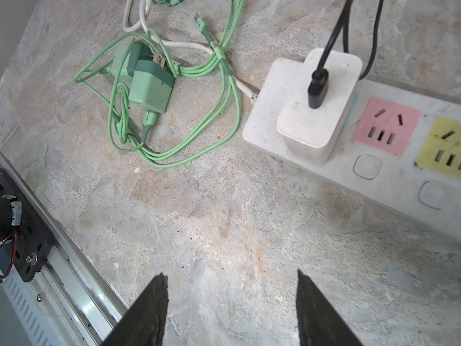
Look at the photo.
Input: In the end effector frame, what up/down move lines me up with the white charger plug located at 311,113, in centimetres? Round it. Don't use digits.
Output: Up by five centimetres
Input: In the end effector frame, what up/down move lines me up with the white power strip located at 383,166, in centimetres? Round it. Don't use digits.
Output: Up by one centimetre
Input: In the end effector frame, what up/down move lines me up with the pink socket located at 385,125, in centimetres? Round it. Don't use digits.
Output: Up by three centimetres
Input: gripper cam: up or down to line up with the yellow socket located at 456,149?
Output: Up
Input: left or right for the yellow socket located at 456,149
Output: Right
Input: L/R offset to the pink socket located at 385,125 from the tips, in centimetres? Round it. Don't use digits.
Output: Right by twelve centimetres
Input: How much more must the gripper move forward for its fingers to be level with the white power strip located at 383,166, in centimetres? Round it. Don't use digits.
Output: Eight centimetres
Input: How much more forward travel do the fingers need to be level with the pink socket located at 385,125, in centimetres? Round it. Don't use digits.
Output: Ten centimetres
